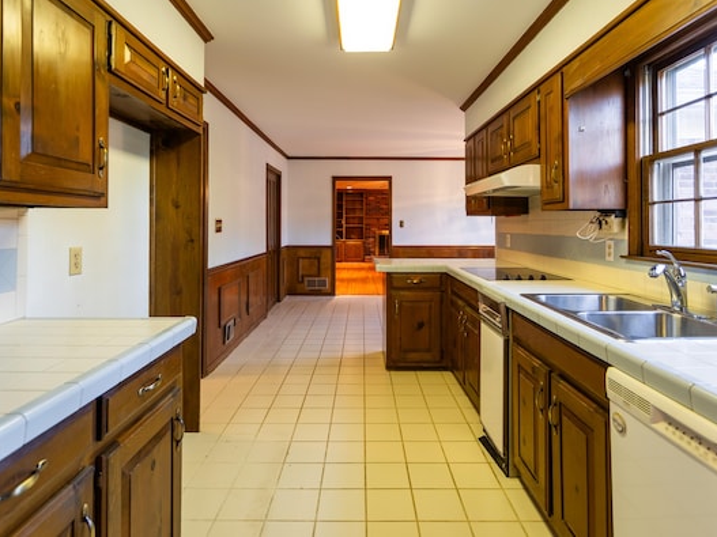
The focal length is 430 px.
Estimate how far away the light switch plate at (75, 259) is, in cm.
188.0
